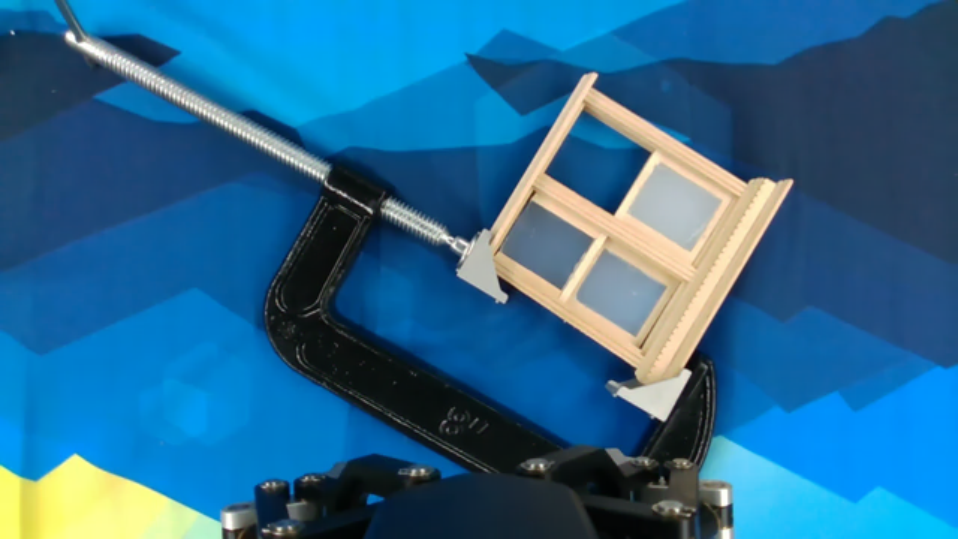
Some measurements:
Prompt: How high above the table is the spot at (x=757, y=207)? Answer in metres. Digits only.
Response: 0.021

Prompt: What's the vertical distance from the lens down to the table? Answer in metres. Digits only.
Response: 0.447

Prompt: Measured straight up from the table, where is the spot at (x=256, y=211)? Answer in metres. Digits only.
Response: 0.000

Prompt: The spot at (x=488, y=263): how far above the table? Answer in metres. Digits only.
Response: 0.026

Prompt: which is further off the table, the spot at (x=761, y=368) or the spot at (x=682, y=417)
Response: spot at (x=682, y=417)

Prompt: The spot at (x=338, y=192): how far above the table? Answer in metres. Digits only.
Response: 0.021

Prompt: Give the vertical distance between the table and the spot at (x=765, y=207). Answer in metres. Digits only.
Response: 0.022

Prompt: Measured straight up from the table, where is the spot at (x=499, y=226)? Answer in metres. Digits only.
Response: 0.017

